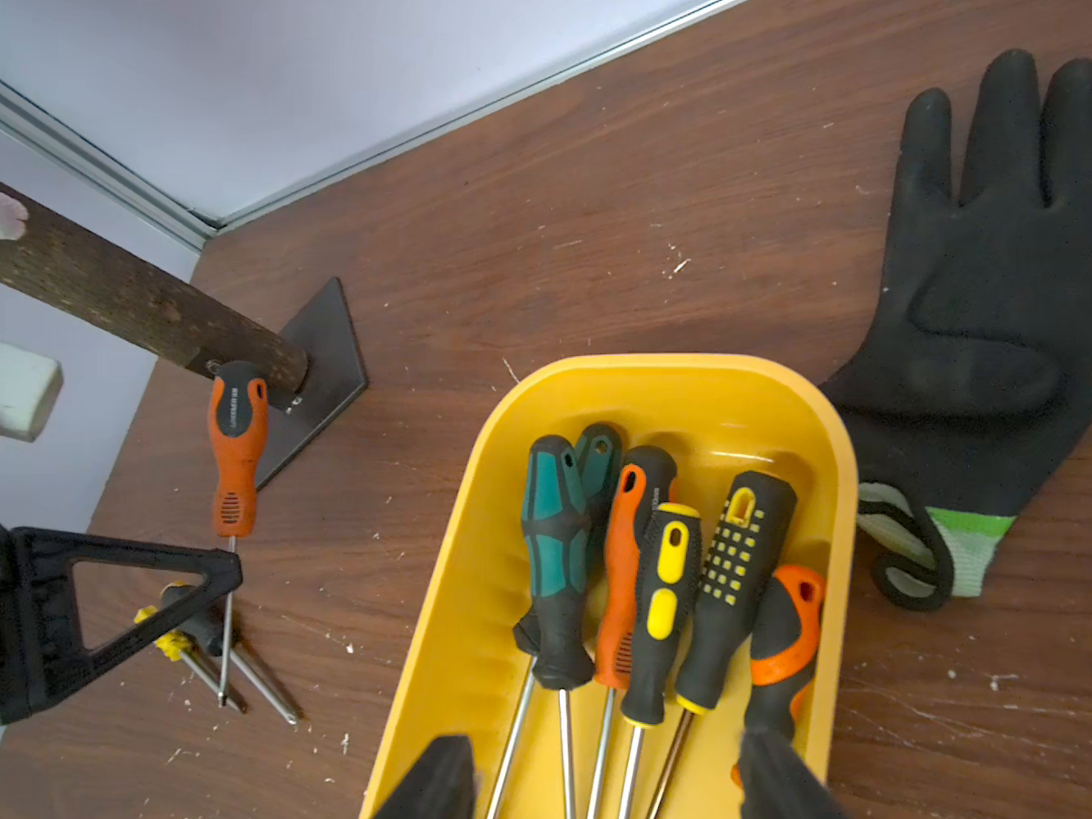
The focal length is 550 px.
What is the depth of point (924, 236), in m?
0.240
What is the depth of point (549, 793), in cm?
25.3
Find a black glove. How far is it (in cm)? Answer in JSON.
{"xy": [1005, 299], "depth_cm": 22.0}
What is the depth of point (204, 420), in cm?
56.8
